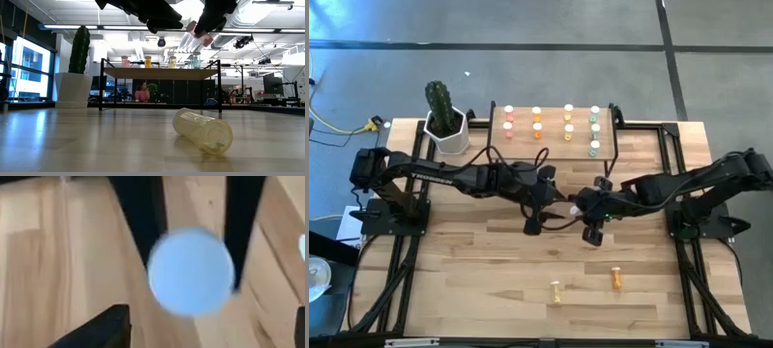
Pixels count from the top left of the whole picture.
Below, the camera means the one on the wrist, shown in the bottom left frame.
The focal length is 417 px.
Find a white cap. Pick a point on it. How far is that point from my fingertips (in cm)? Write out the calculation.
Where the fingertips would meet: at (222, 326), depth ~ 11.0 cm
White cap: at (190, 271), depth ~ 11.9 cm
Forward = object depth - fingertip depth = 11.9 - 11.0 = 0.9 cm
Right of the fingertips ~ -0.8 cm
Down from the fingertips ~ -1.4 cm
Total distance = sqrt(forward**2 + right**2 + down**2) = sqrt(0.9**2 + (-0.8)**2 + (-1.4)**2) = 1.8 cm
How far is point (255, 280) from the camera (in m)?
0.368
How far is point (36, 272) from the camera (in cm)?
39.5
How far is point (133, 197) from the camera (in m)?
0.141
